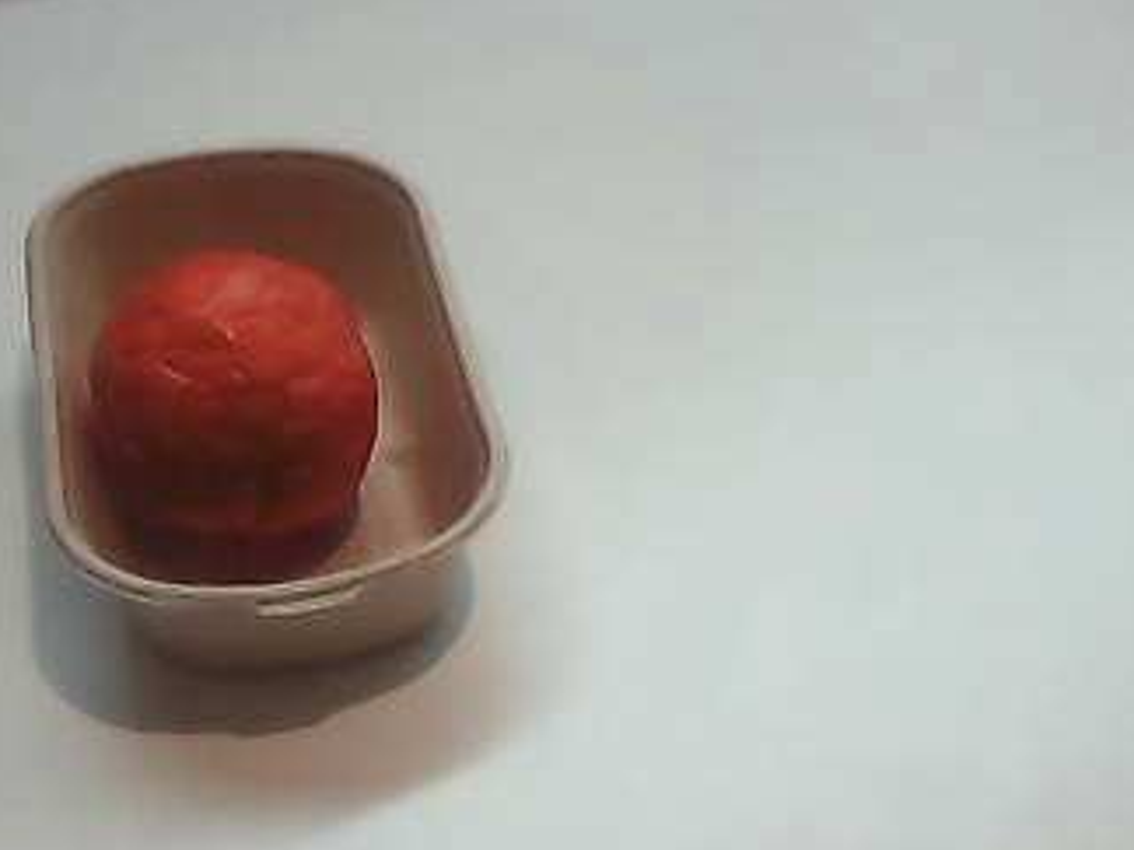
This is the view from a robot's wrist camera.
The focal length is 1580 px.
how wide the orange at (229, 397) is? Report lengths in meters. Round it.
0.07 meters

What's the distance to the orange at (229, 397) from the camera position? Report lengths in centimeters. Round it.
39 centimeters

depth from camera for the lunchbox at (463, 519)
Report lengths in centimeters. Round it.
38 centimeters

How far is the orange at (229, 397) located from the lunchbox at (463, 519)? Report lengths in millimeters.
65 millimeters

